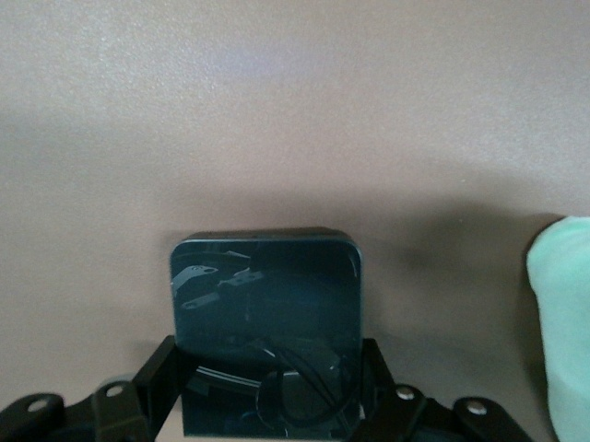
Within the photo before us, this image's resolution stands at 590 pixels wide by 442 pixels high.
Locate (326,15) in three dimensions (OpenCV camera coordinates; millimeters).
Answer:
(11, -77, 132)

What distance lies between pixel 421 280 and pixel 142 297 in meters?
0.120

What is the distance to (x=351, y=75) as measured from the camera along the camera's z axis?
0.137m

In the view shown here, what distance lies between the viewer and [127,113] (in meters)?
0.135

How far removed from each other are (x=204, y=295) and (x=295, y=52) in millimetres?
97

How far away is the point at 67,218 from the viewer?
142 millimetres

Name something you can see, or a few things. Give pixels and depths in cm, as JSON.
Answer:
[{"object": "black phone", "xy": [265, 312], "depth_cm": 13.3}]

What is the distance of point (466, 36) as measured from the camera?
5.34 inches

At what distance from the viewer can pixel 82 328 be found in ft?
0.496

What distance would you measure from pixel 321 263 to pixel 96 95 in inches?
4.16

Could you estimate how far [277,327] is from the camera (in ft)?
0.439

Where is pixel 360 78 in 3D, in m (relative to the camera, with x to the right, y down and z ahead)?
(0.025, -0.055, 0.137)

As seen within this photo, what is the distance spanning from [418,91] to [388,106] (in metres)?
0.013

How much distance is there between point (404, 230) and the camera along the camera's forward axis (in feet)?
0.491

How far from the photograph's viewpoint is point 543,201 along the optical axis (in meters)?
0.150
